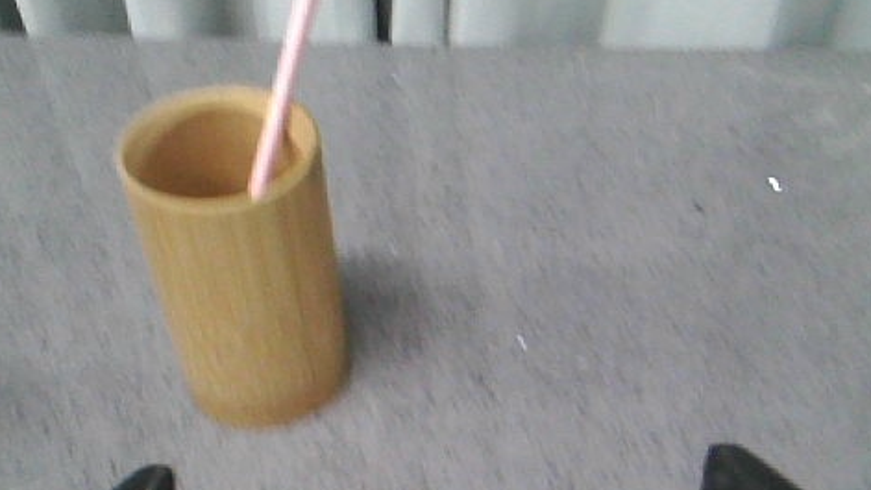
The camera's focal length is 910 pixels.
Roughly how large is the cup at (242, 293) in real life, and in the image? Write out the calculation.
Physical span ~ 14.8 cm
Edges: (208, 87), (264, 425)
Apparent span = sqrt((264 - 208)**2 + (425 - 87)**2) = 343 px
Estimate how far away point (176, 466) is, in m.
0.400
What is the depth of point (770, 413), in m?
0.418
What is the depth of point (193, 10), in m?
0.694
